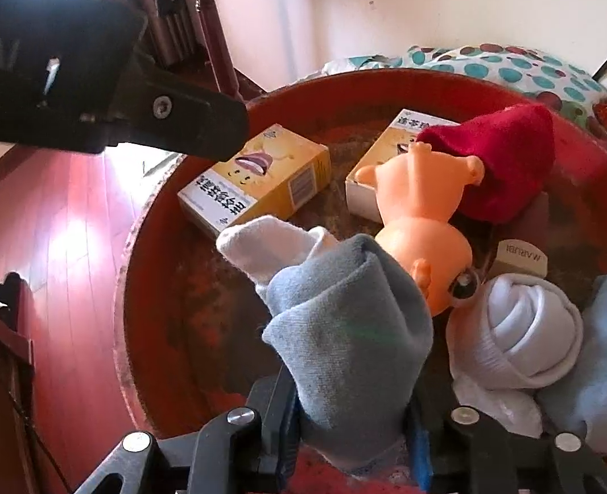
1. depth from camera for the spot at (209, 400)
15.6 cm.
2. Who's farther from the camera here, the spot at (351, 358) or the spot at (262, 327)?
The spot at (262, 327).
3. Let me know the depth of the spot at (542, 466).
5.3 cm.
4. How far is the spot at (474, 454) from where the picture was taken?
5.7 cm.
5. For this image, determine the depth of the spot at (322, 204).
22.2 cm.
